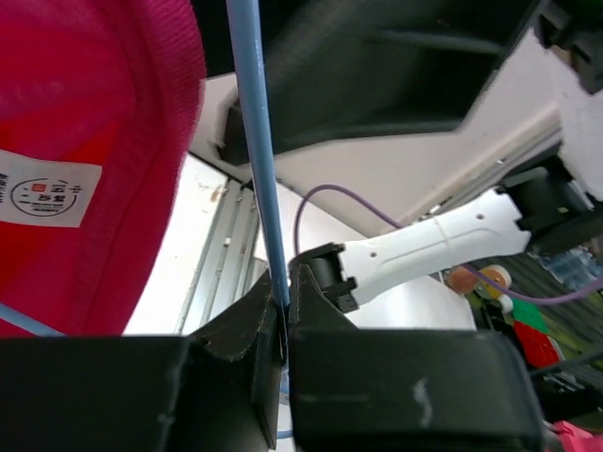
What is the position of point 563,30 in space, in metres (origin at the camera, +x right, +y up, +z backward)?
(0.139, 0.103, -0.196)

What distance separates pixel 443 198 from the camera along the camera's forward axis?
2.395 ft

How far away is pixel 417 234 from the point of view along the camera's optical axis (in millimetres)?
407

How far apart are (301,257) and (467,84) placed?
333 mm

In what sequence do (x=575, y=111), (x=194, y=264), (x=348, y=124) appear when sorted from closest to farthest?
(x=348, y=124)
(x=575, y=111)
(x=194, y=264)

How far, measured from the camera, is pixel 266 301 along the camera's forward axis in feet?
0.344

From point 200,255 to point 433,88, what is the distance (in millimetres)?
455

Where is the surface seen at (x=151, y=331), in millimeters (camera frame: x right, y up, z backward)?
(-168, -119, -416)

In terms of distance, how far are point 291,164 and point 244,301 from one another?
617 millimetres

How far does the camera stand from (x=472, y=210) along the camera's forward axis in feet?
1.320

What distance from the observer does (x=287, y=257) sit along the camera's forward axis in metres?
0.615

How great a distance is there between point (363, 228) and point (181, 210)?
41.1 cm

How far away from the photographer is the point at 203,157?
682mm

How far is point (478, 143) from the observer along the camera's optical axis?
0.653 metres

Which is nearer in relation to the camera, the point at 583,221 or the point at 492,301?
the point at 583,221

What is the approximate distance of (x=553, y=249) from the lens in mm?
372

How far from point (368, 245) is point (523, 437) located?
1.279ft

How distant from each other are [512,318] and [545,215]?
10.898 feet

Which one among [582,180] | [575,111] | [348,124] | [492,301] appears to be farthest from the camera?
[492,301]

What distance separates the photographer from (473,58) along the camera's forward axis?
0.102 m

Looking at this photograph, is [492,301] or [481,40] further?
[492,301]

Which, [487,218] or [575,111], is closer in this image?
[575,111]

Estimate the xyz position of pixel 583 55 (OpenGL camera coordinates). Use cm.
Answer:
(15.1, 9.1, -19.8)
